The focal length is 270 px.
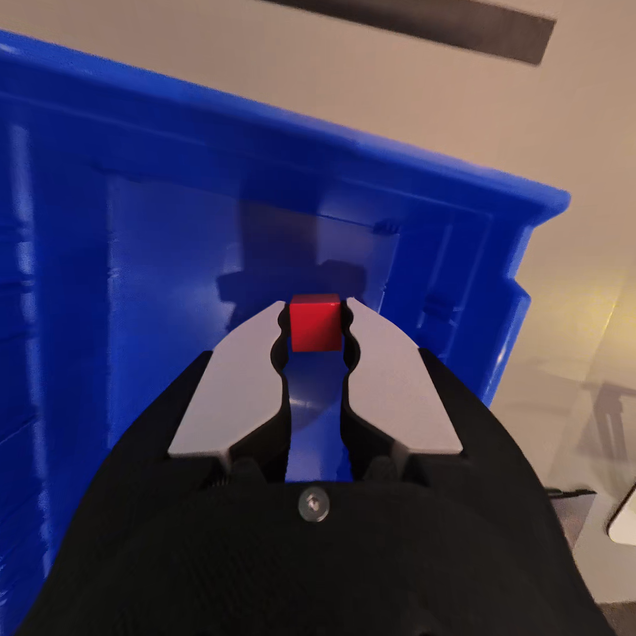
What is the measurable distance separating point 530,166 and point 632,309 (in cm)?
20.0

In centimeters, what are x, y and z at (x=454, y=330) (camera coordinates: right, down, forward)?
(6.4, 0.6, 12.4)

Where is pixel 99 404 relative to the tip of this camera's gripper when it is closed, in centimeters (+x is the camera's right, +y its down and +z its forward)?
(-14.9, 6.6, 3.9)

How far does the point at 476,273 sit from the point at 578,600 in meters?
0.103

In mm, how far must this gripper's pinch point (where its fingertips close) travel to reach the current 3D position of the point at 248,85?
135

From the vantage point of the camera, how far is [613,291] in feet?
0.712

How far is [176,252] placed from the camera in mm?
172

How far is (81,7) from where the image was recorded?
139mm

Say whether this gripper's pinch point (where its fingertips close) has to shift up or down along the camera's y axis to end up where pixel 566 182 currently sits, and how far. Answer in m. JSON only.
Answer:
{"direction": "up", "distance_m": 0.090}

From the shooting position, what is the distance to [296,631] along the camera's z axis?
37mm

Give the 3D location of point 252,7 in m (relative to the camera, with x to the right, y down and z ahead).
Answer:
(-0.036, -0.170, 0.146)

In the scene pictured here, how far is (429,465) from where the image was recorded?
60 mm

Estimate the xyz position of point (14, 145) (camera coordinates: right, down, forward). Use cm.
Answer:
(-12.1, -6.9, 10.7)

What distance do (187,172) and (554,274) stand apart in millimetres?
264

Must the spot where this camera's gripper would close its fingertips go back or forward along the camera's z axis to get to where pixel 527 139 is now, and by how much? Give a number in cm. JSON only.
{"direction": "forward", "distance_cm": 3.4}

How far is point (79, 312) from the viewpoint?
15.3 cm

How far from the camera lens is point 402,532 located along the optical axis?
0.047 meters

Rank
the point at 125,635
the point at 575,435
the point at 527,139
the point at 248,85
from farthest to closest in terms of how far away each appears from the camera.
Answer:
the point at 575,435, the point at 527,139, the point at 248,85, the point at 125,635

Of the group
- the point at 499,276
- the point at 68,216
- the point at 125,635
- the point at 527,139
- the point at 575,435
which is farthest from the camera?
the point at 575,435

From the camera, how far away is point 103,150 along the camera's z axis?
0.394 feet

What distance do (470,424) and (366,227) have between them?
142 mm

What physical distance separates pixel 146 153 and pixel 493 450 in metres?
0.163

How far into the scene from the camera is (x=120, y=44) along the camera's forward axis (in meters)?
0.144

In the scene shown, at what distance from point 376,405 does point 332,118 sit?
0.173m

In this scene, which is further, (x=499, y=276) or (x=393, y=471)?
(x=499, y=276)

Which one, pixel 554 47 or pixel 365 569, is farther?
pixel 554 47

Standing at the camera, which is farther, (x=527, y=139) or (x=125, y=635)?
(x=527, y=139)
